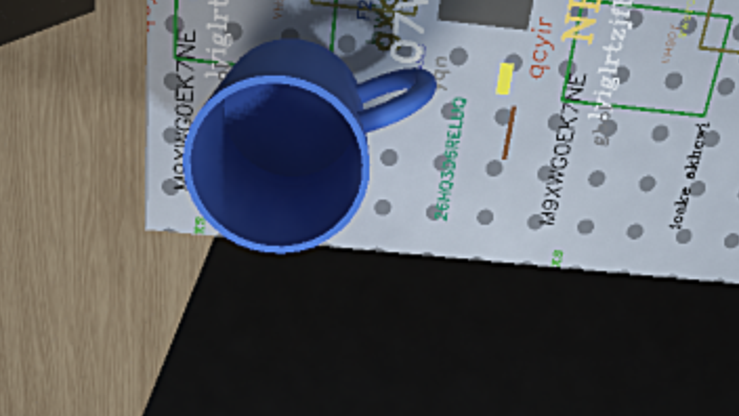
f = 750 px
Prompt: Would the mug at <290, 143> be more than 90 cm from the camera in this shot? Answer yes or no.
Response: no

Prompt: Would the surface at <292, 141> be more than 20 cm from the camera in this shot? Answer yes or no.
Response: yes

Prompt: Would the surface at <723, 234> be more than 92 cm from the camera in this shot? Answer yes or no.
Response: no

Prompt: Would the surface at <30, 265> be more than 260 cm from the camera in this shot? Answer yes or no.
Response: no

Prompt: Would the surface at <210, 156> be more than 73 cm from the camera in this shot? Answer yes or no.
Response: no

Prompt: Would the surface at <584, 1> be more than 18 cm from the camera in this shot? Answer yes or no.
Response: yes

